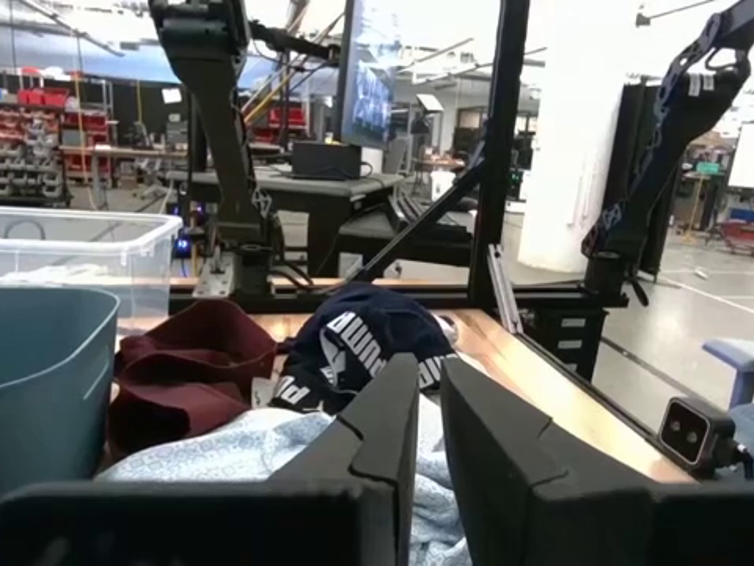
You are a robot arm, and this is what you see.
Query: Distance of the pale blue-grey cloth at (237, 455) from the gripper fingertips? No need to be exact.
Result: 26 cm
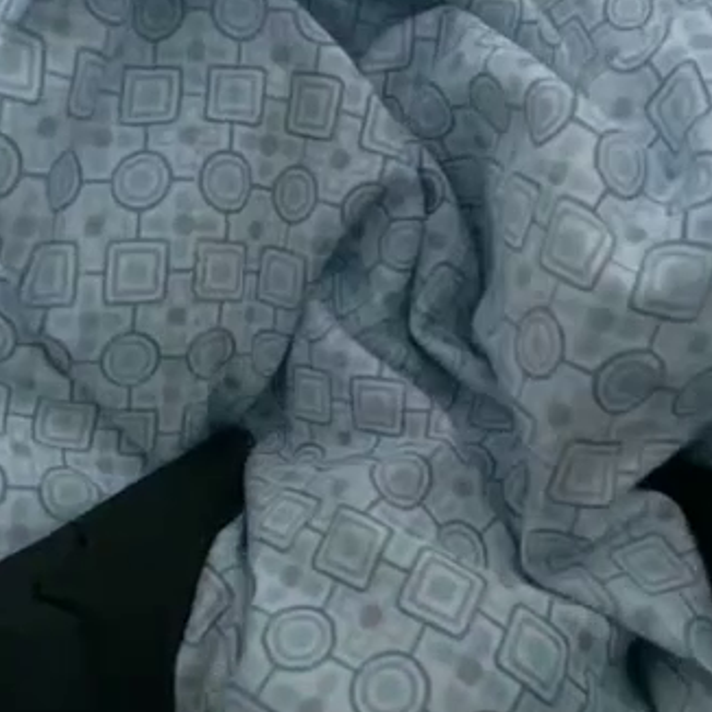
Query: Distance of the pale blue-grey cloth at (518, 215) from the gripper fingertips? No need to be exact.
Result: 4 cm
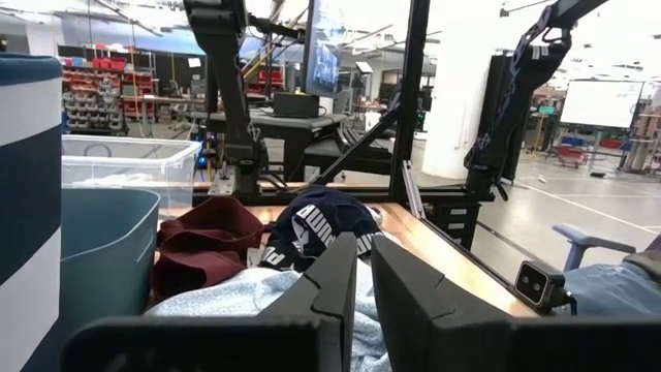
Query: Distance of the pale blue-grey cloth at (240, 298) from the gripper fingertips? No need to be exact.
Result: 26 cm
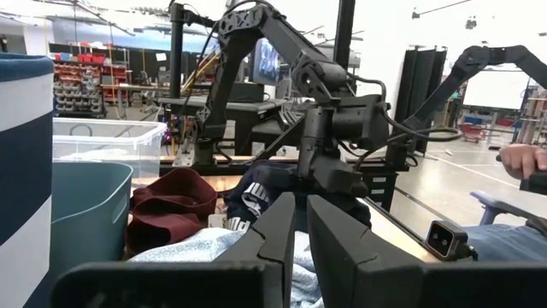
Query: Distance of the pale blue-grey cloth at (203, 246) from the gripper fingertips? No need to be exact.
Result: 27 cm
